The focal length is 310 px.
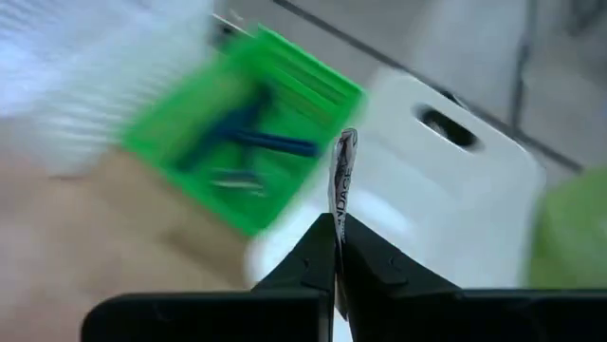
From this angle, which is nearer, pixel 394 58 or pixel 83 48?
pixel 83 48

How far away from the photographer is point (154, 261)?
0.688 ft

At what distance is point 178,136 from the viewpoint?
23.8 cm

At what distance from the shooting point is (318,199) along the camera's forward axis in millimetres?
256

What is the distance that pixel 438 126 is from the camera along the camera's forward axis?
25.6 cm

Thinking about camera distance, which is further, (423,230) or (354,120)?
(423,230)

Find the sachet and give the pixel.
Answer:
(340, 176)

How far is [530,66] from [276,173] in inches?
99.85

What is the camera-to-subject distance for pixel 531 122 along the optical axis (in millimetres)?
1806

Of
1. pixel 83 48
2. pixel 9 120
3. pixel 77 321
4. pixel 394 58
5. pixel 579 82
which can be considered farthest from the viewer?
pixel 579 82

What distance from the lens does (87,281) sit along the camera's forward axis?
195 mm

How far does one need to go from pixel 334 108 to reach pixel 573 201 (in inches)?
7.05

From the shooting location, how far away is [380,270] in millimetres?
65

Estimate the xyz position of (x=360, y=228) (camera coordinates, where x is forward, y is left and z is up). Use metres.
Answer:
(0.090, -0.015, -0.017)

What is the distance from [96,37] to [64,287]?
21.8cm

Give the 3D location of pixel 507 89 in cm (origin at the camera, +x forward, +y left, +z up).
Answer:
(191.6, -124.6, 50.9)

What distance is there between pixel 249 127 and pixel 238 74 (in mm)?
48

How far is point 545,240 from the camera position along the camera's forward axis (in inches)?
7.61
